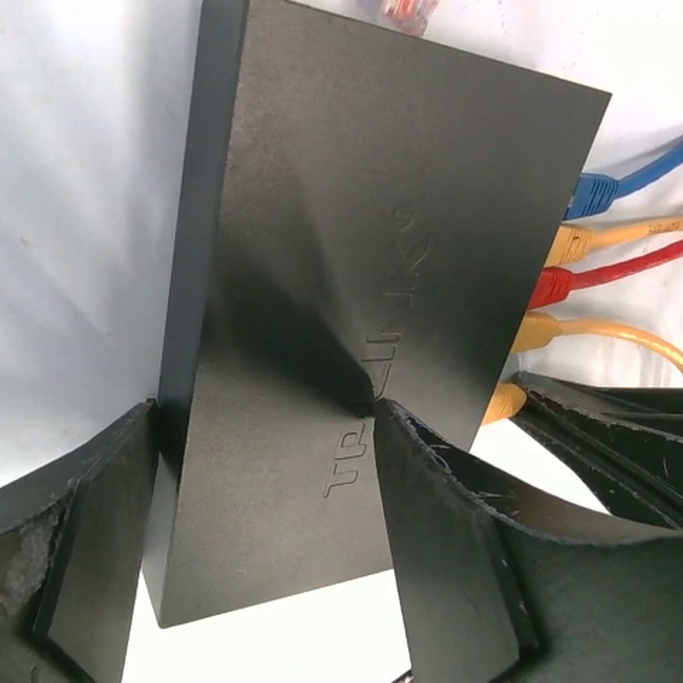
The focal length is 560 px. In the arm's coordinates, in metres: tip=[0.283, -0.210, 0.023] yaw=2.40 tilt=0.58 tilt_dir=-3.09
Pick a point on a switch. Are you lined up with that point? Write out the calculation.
Switch: pixel (383, 215)
Going straight down, the gripper lands at: (266, 411)
Error right in the image: about 0.024 m
Error up in the image: about 0.053 m
Image right, in the arm's axes = (cos(yaw), sin(yaw)) = (cos(2.40), sin(2.40)) = (-0.737, 0.675)
Image up, in the arm's axes = (-sin(yaw), cos(yaw)) = (-0.675, -0.737)
Move = error right * image right + error up * image up = 0.024 * (-0.737, 0.675) + 0.053 * (-0.675, -0.737) = (-0.053, -0.023) m
Target = tip + move = (0.283, -0.210) + (-0.053, -0.023) = (0.230, -0.233) m
Length of the move = sqrt((-0.053)^2 + (-0.023)^2) = 0.058 m
Lined up (within 0.02 m)? 0.058 >= 0.02, so no
